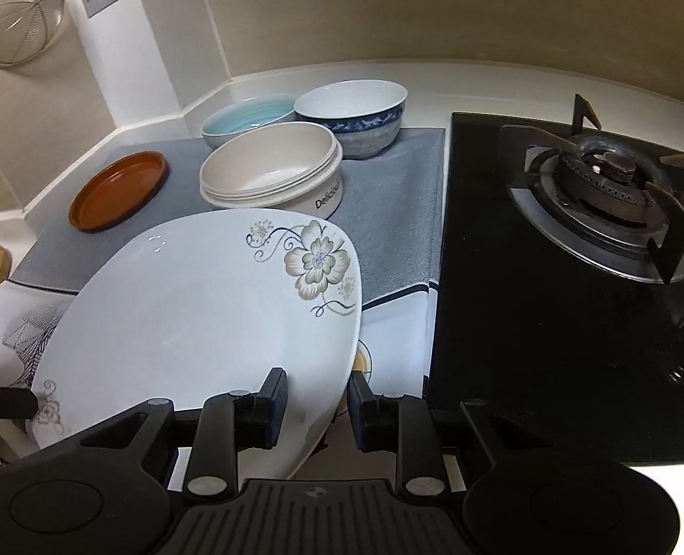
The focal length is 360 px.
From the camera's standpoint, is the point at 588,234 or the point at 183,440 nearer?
the point at 183,440

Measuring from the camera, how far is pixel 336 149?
0.954 feet

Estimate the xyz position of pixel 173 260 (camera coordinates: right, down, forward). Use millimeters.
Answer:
(-112, -12, 230)

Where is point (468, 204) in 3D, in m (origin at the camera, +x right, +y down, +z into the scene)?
(0.104, -0.060, 0.291)

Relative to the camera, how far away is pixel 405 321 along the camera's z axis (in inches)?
7.55

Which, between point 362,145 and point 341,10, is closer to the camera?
point 362,145

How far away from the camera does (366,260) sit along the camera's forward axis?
255 mm

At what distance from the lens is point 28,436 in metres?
0.177

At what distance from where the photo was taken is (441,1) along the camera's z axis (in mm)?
399

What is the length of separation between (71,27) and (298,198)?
0.518m

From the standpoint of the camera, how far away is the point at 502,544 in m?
0.041

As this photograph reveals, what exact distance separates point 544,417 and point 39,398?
0.277 meters

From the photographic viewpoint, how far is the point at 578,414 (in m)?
0.158

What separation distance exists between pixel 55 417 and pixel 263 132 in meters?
0.299

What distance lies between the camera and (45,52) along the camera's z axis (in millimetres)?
337

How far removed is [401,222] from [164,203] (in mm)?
269

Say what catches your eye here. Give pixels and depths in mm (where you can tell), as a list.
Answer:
- turquoise bowl (247,119): 435 mm
- blue-patterned bowl (353,114)
- burner (607,193): 229 mm
- metal strainer (16,10)
- cream bowl (272,170): 357 mm
- brown plate (120,190): 420 mm

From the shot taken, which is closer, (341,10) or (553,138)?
(553,138)
